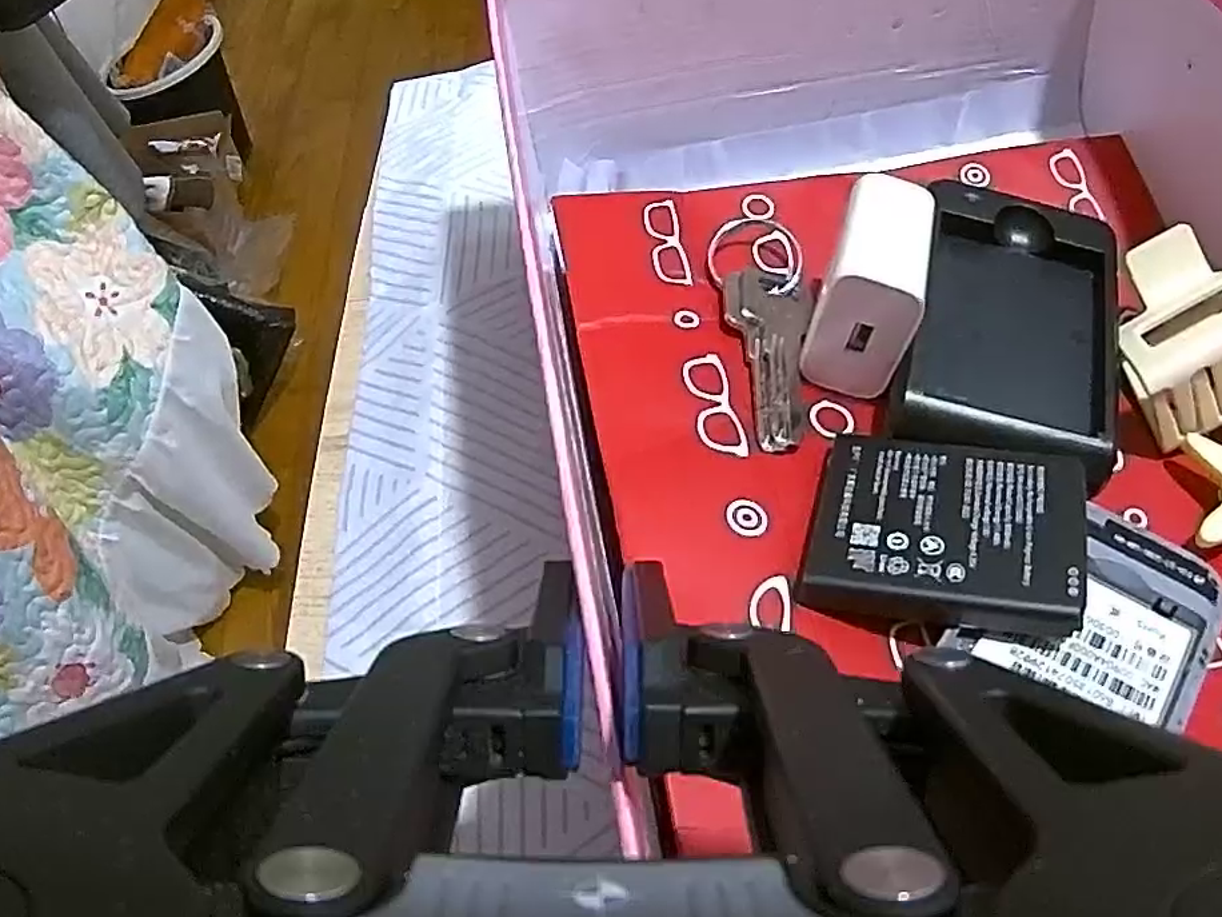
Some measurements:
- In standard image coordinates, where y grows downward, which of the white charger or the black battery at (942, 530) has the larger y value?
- The black battery
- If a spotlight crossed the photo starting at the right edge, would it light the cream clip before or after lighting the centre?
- Before
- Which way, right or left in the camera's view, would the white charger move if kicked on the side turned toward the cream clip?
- Left
